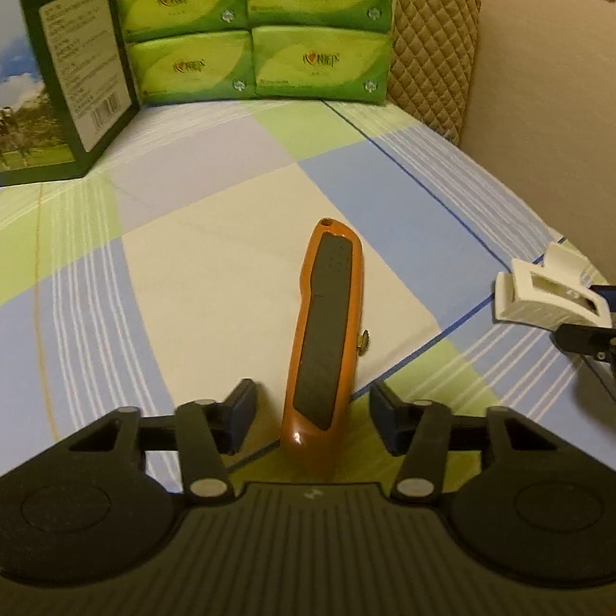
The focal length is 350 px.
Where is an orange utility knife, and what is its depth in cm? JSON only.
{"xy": [326, 331], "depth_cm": 16.7}
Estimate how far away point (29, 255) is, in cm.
20.9
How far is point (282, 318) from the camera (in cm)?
19.1
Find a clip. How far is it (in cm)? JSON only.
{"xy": [548, 295], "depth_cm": 17.2}
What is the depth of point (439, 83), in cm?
54.8
